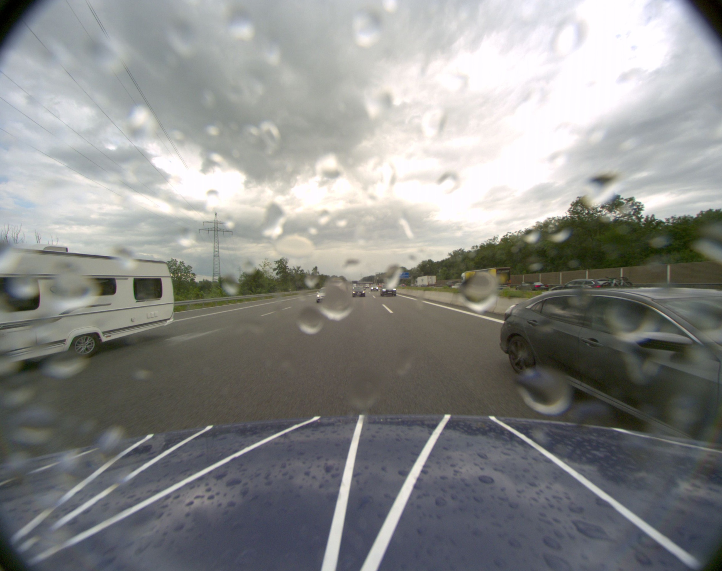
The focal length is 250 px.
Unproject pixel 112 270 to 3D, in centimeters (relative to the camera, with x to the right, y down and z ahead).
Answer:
(-657, -46, 668)

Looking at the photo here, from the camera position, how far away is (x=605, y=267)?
41.6 meters

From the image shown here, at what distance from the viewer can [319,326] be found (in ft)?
34.6

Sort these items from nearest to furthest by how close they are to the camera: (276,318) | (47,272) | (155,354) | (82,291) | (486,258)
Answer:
(47,272) < (82,291) < (155,354) < (276,318) < (486,258)

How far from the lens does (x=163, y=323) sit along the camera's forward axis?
832 centimetres

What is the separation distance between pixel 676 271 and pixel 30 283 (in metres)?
46.4

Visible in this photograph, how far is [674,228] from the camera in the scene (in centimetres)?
3330

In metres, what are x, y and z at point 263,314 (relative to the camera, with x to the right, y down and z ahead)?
(-6.08, 1.62, 15.55)

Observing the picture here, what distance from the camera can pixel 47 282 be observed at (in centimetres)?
529

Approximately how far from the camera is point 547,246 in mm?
49459

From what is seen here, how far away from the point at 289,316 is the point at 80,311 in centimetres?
872

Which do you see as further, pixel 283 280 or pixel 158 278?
pixel 283 280

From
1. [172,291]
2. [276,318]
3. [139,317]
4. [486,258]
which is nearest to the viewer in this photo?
[139,317]

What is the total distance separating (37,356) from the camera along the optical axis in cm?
509

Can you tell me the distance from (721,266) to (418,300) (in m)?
28.6

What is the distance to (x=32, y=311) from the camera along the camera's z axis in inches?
202

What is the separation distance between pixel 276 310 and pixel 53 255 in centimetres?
1247

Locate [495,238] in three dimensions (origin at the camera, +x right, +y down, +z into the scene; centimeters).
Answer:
(4031, -1509, 7694)

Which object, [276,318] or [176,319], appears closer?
[176,319]

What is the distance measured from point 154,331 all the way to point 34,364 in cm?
293

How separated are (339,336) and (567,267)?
194 ft

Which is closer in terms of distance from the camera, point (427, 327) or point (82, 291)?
point (82, 291)

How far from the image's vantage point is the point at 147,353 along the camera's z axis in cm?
715
